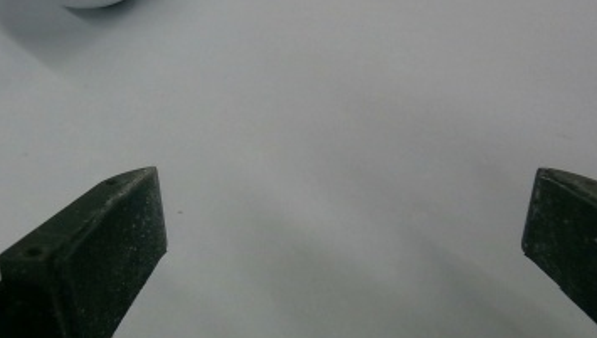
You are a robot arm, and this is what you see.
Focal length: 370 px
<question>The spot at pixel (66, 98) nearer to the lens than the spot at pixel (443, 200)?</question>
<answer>no</answer>
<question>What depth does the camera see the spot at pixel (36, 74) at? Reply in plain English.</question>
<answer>That's 0.190 meters.</answer>
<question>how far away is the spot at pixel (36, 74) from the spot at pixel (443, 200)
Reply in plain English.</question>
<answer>They're about 0.204 meters apart.</answer>
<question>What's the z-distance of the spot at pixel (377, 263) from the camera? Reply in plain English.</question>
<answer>Depth: 0.117 meters.</answer>
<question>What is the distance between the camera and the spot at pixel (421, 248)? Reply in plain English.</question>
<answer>I'd say 0.118 meters.</answer>
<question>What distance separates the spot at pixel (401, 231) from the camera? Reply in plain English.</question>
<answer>The camera is 0.122 meters from the spot at pixel (401, 231).</answer>
